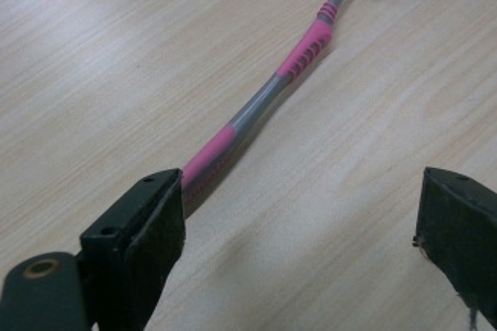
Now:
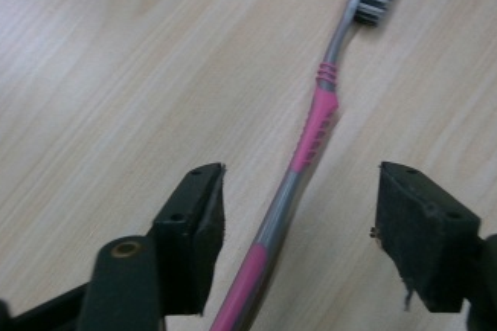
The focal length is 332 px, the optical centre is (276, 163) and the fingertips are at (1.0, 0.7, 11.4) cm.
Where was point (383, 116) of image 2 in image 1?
[369, 56]
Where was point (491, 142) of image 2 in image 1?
[464, 89]
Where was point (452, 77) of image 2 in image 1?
[439, 34]
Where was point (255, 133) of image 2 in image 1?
[253, 52]
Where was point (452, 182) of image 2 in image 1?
[419, 114]
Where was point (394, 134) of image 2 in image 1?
[376, 72]
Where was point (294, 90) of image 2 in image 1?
[297, 25]
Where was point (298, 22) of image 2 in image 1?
out of view
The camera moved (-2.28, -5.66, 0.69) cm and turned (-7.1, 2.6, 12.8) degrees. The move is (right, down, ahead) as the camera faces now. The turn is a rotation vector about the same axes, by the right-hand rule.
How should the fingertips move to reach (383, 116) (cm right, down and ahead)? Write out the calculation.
Same point in image 1: (369, 56)
Lens distortion: small
Corrected for the turn = (369, 56) rotated by (7.1, -2.6, -12.8) degrees = (326, -7)
Parallax in y = -7 - 116 = -123 px
Pixels from centre = -7 - 163 = -170 px
Depth = (focal length × move down - pixels from centre × move ahead) / parallax = (332 × (-5.66) - (-170) × 0.69) / (-123) = (-1879.12 - (-117.3)) / (-123) = -1761.82 / (-123) = 14.3 cm
Right of the camera = (x - centre x) × depth / focal length = (383 - 276) × 14.3 / 332 = 4.6 cm
Down from the camera = (y - centre y) × depth / focal length = (116 - 163) × 14.3 / 332 = -2.0 cm
From the fingertips = (right, down, depth) - fingertips = (4.6, -2.0, 14.3) - (1.0, 0.7, 11.4) = (3.6, -2.7, 2.9) cm
Is that point where the fingertips would close? no
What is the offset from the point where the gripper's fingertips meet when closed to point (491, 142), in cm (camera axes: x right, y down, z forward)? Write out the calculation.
Same point in image 1: (464, 89)
Lens distortion: small
Corrected for the turn = (464, 89) rotated by (7.1, -2.6, -12.8) degrees = (426, 7)
Parallax in y = 7 - 142 = -135 px
Pixels from centre = 7 - 163 = -156 px
Depth = (focal length × move down - pixels from centre × move ahead) / parallax = (332 × (-5.66) - (-156) × 0.69) / (-135) = (-1879.12 - (-107.64)) / (-135) = -1771.48 / (-135) = 13.1 cm
Right of the camera = (x - centre x) × depth / focal length = (491 - 276) × 13.1 / 332 = 8.5 cm
Down from the camera = (y - centre y) × depth / focal length = (142 - 163) × 13.1 / 332 = -0.8 cm
From the fingertips = (right, down, depth) - fingertips = (8.5, -0.8, 13.1) - (1.0, 0.7, 11.4) = (7.5, -1.5, 1.7) cm
Is that point where the fingertips would close? no
